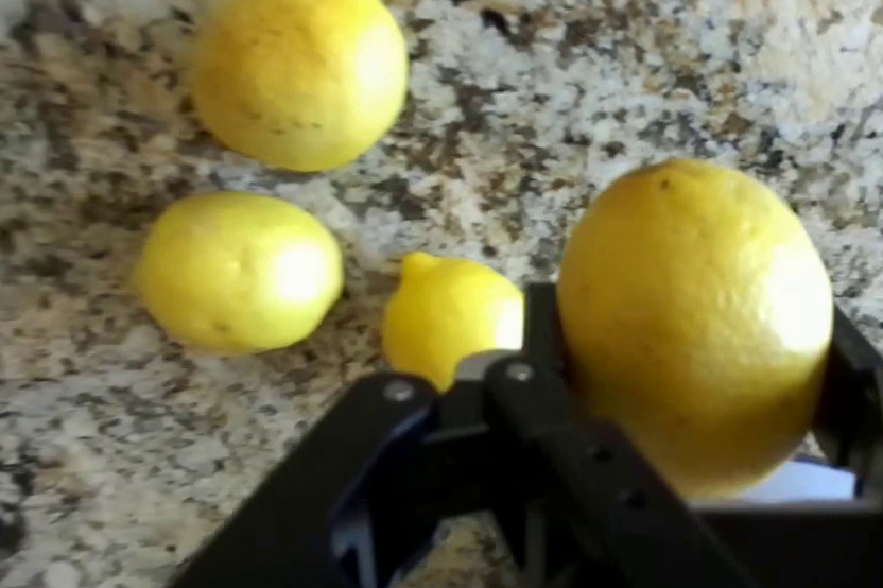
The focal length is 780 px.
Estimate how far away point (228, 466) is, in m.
0.35
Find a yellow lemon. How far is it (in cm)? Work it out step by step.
Position in the image: (692, 275)
Opposite edges: (585, 213), (811, 420)
Size in the image = √((811 - 585)² + (420 - 213)²) = 306 px
Real size ≈ 5.5 cm
Distance from the camera = focal length × real size / size in the image = 780 × 5.5 / 306 = 14.0 cm
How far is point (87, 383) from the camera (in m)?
0.33
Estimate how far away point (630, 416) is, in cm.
13.5
